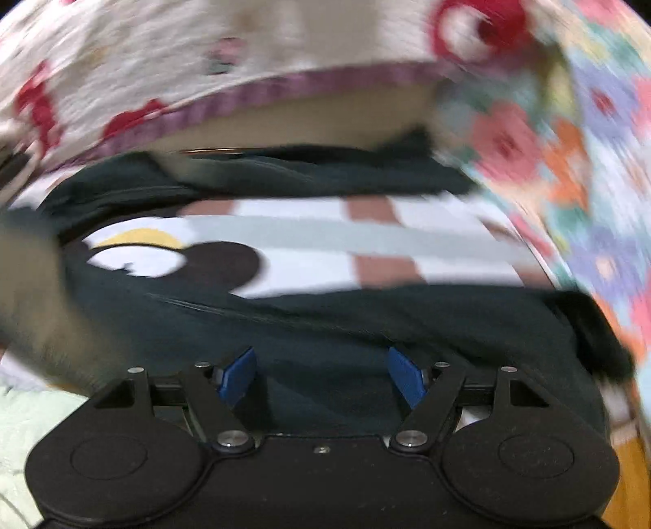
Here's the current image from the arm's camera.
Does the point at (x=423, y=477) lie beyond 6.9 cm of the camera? No.
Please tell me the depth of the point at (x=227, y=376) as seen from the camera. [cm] 9.8 cm.
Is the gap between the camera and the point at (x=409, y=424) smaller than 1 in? No.
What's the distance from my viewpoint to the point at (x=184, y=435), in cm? 5.4 cm.
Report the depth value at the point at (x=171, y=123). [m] 0.483 m.
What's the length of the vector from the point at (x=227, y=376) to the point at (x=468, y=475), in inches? 3.2 in.
